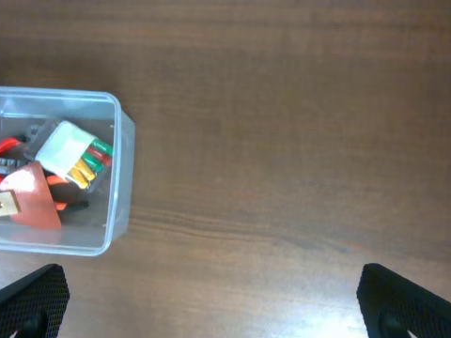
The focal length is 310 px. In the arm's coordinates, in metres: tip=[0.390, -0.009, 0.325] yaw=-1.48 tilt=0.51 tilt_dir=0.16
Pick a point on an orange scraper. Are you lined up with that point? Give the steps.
Orange scraper: pixel (24, 181)
Where the gripper would land: (219, 213)
Error right in the picture ≈ -0.264 m
Error up in the picture ≈ 0.042 m
Picture right, in the arm's axes = (cos(yaw), sin(yaw)) = (cos(-1.48), sin(-1.48)) = (0.091, -0.996)
Picture up, in the arm's axes = (-sin(yaw), cos(yaw)) = (0.996, 0.091)
Move = error right * picture right + error up * picture up = -0.264 * (0.091, -0.996) + 0.042 * (0.996, 0.091) = (0.018, 0.267) m
Goal = tip + move = (0.390, -0.009) + (0.018, 0.267) = (0.408, 0.258) m
Distance to move = sqrt(0.018^2 + 0.267^2) = 0.268 m
Lined up (within 0.02 m)? 0.268 >= 0.02, so no
